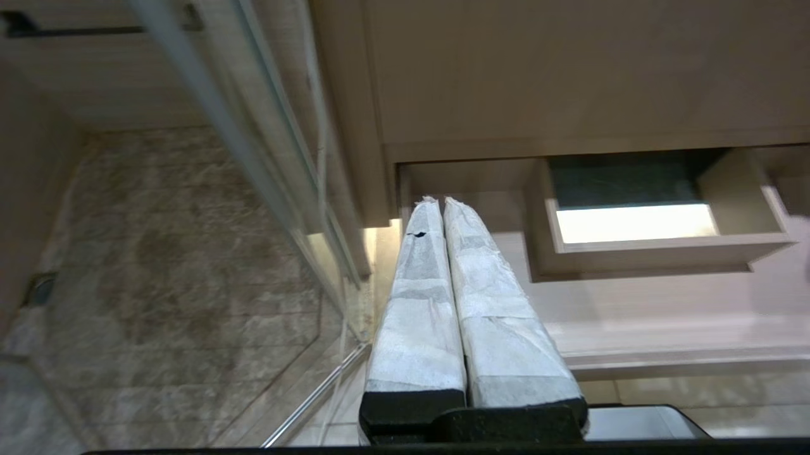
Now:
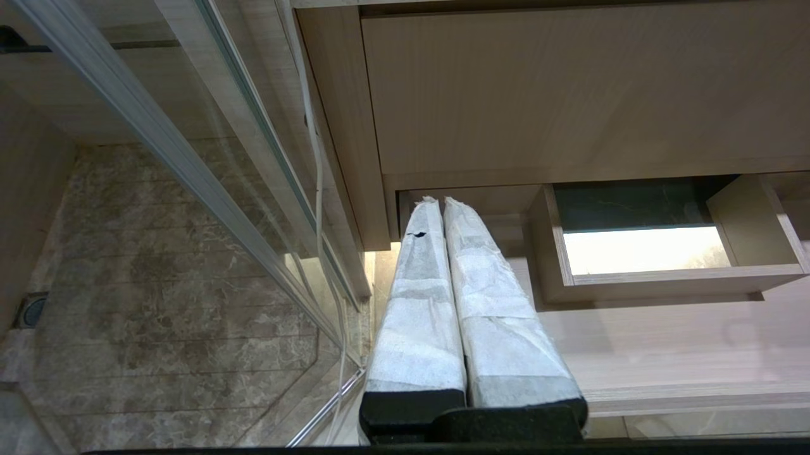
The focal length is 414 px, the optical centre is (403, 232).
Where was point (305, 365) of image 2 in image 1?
[308, 341]
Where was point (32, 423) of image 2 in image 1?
[43, 395]
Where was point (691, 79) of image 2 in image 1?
[673, 46]
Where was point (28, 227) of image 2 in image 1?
[38, 210]
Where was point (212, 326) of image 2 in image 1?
[217, 304]
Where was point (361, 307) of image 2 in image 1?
[361, 284]
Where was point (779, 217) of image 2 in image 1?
[763, 188]
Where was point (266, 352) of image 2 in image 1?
[269, 328]
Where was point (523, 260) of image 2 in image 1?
[518, 235]
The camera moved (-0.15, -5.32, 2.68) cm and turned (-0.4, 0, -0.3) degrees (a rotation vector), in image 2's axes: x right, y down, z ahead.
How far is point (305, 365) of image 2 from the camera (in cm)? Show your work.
Same point in image 1: (308, 341)
Lens distortion: small
Corrected for the turn = (308, 341) rotated by (0.4, 0, 0.3) degrees = (308, 337)
Disparity in y = 337 - 365 = -28 px
Pixels from centre = 337 - 232 = 105 px
Depth = (focal length · move down - pixels from centre · move ahead) / disparity = (414 · (-5.32) - 105 · 2.68) / (-28) = (-2202.48 - 281.4) / (-28) = -2483.88 / (-28) = 88.7 cm
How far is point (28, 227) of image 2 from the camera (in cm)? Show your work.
Same point in image 1: (38, 210)
Lens distortion: small
Corrected for the turn = (38, 210) rotated by (0.4, 0, 0.3) degrees = (38, 205)
Disparity in y = 205 - 227 = -22 px
Pixels from centre = 205 - 232 = -27 px
Depth = (focal length · move down - pixels from centre · move ahead) / disparity = (414 · (-5.32) - (-27) · 2.68) / (-22) = (-2202.48 - (-72.36)) / (-22) = -2130.12 / (-22) = 96.8 cm
